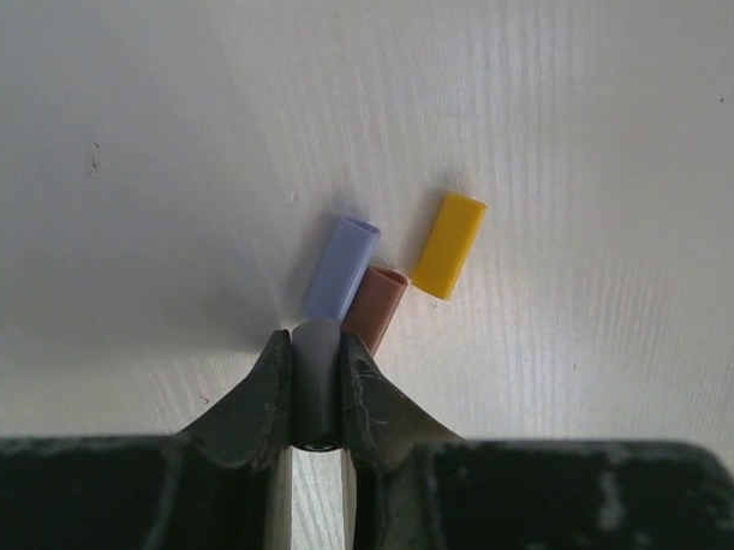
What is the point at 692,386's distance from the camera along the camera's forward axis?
0.897 feet

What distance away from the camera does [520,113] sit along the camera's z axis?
6.06 inches

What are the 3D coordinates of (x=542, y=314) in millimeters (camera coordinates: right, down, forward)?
(64, 14, 196)

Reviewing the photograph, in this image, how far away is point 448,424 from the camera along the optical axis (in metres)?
0.199

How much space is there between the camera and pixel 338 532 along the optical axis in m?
0.196

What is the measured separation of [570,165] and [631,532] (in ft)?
0.512

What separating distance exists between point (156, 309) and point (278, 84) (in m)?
0.063

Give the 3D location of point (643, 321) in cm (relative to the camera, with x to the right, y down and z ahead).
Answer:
(11.6, 2.0, 22.8)

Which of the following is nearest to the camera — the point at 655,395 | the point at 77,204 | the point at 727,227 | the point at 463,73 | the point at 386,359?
the point at 77,204

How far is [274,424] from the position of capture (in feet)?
0.268

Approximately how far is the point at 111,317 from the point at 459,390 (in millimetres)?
124

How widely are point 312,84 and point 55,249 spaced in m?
0.070

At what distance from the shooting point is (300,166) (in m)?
0.129

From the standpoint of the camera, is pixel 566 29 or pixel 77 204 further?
pixel 566 29

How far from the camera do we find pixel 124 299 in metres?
0.122

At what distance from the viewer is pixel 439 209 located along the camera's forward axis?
155mm

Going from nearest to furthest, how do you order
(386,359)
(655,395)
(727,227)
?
1. (386,359)
2. (727,227)
3. (655,395)

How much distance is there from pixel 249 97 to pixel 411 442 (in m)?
0.084

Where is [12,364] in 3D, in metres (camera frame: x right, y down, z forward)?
(-0.085, 0.021, 0.115)

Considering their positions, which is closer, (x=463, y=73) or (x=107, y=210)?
(x=107, y=210)

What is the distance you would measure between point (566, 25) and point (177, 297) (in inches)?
5.10

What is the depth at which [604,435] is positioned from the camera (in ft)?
0.838

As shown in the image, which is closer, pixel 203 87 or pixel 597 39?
pixel 203 87
